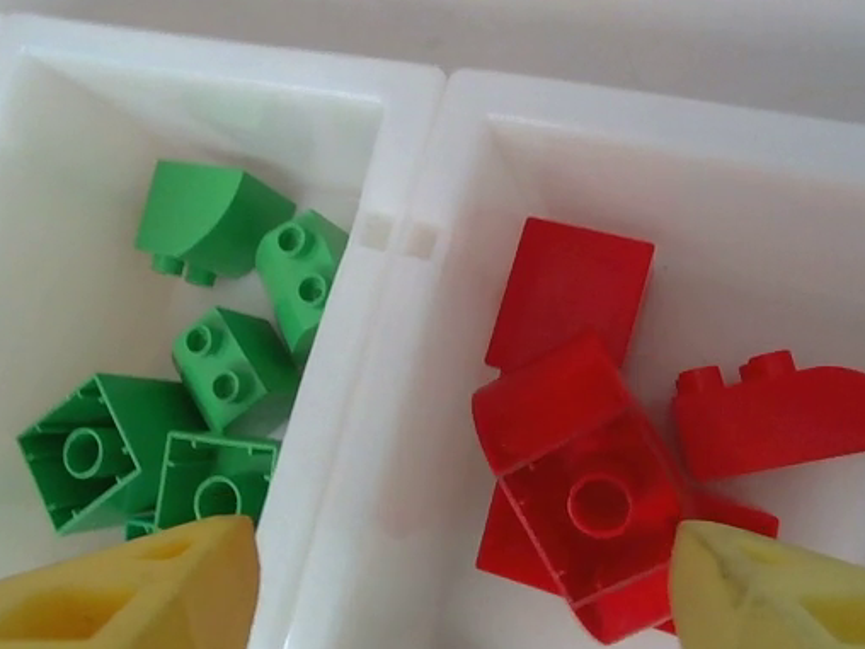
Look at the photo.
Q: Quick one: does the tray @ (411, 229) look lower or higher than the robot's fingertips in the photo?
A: Higher
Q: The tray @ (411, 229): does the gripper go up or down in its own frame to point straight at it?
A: Up
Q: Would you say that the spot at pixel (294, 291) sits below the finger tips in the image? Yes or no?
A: No
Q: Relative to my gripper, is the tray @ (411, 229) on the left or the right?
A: Left
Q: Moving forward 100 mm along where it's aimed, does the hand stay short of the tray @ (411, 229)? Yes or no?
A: No
